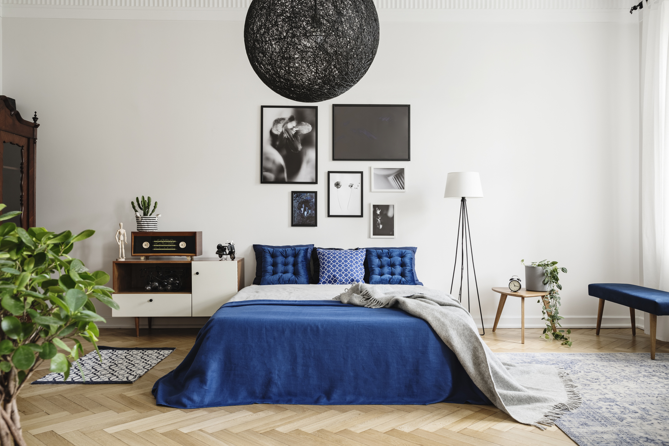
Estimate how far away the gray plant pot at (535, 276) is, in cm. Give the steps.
Edges: (537, 266), (537, 291)
Real size ≈ 23.7 cm
Size in pixels = 291 − 266 = 25 px
Focal length ≈ 400 px
Depth = focal length × real size ÷ size in pixels = 400 × 23.7 ÷ 25 = 379.2 cm
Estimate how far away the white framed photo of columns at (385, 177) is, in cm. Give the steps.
Edges: (370, 179), (404, 179)
Real size ≈ 36.8 cm
Size in pixels = 404 − 370 = 34 px
Depth = focal length × real size ÷ size in pixels = 400 × 36.8 ÷ 34 = 432.9 cm
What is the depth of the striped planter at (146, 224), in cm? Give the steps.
Edges: (136, 223), (157, 223)
Real size ≈ 21.1 cm
Size in pixels = 157 − 136 = 21 px
Depth = focal length × real size ÷ size in pixels = 400 × 21.1 ÷ 21 = 401.9 cm
